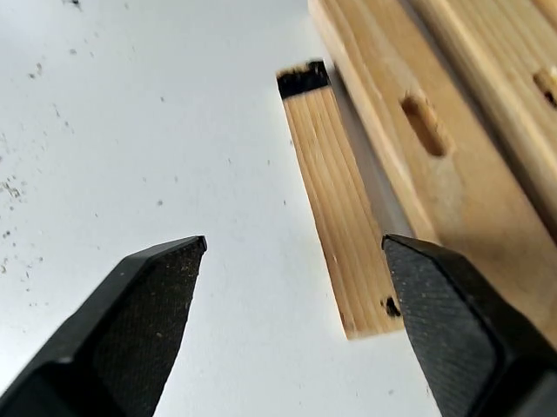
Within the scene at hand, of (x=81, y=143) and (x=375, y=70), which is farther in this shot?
(x=81, y=143)

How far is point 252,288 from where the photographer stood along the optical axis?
13.7 cm

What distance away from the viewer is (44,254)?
0.515ft

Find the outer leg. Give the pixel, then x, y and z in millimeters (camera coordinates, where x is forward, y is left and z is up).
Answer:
[434,164], at (112, -63, 25)

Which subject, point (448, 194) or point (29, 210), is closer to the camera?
point (448, 194)

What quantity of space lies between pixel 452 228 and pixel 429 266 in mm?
46

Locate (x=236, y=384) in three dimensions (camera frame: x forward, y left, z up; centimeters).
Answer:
(12.6, 2.4, -7.7)

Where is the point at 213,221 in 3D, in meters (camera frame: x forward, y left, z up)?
(0.150, 0.041, 0.002)

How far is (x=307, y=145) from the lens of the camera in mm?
141

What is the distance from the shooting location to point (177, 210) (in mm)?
154

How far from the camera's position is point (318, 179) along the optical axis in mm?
136

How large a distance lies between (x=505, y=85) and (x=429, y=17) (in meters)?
0.066

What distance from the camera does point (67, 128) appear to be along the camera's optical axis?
179mm

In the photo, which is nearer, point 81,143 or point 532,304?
point 532,304

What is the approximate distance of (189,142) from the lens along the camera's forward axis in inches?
6.49

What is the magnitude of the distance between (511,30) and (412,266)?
0.444 feet

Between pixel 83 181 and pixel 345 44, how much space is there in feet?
0.574

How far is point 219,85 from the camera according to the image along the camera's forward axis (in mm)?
173
